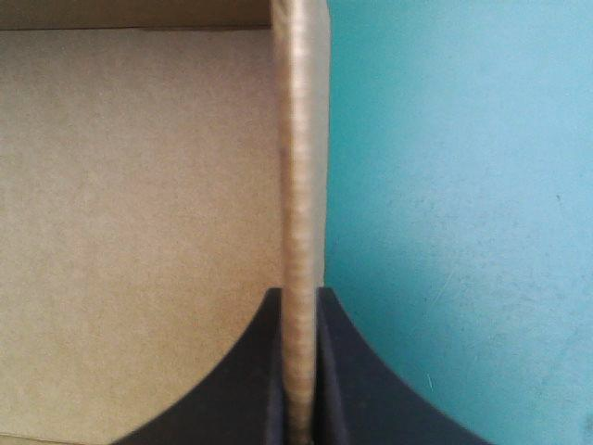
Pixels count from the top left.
the camera and the spot at pixel (462,286) more than 0.22 m apart? Answer: yes
Given 0.2 m, is the spot at pixel (330,165) nearer the camera than that? Answer: no
Q: distance between the spot at pixel (575,397) and the spot at pixel (552,136)? Answer: 0.176 m
Could you tell me how far apart the spot at pixel (330,165) and the spot at pixel (361,130) really are? Answer: 0.040 m
From where the camera is, is the spot at pixel (505,376) the more distant one compared to the spot at pixel (361,130)? Answer: no
is the spot at pixel (575,397) more distant from the lens than the spot at pixel (552,136) Answer: no
